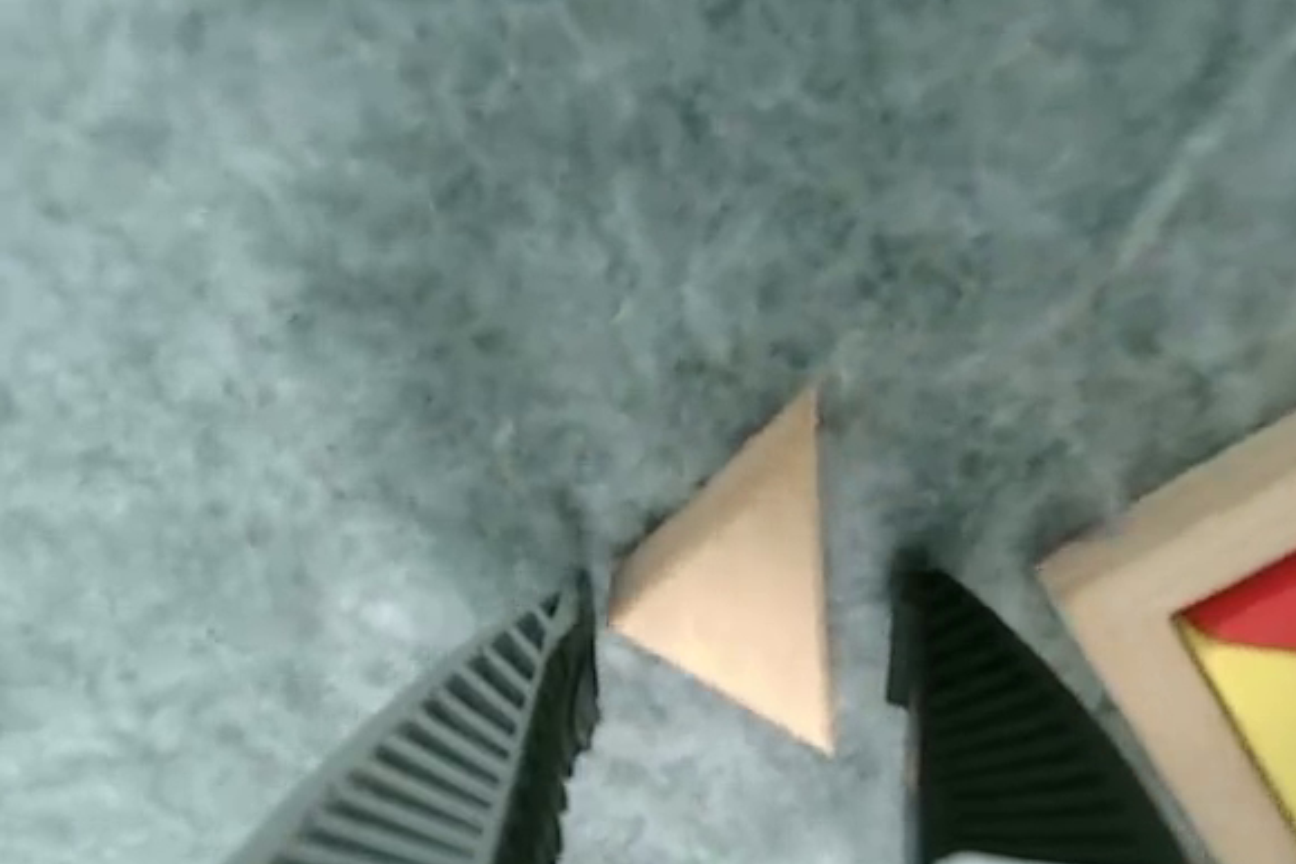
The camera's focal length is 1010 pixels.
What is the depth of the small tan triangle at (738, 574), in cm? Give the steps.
Real size ≈ 2.5 cm
Edge pixels: (614, 580), (822, 570)
Apparent size = √((822 − 614)² + (580 − 570)²) = 208 px
Distance from the camera = focal length × real size / apparent size = 1010 × 2.5 / 208 = 12.1 cm
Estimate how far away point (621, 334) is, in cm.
10.9
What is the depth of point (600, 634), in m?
0.126
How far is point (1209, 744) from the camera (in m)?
0.124
